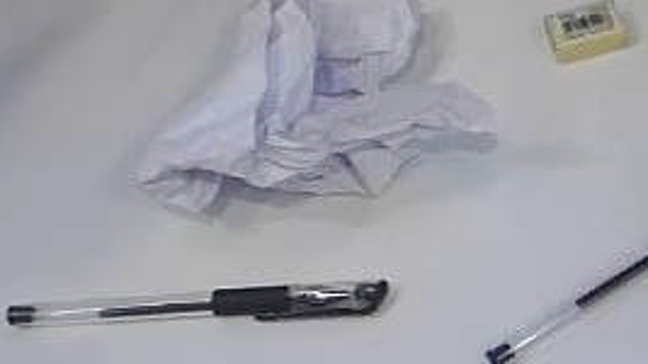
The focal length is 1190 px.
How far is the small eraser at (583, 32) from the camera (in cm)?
52.2
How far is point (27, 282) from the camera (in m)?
0.488
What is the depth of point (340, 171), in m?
0.478
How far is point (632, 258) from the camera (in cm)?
45.8
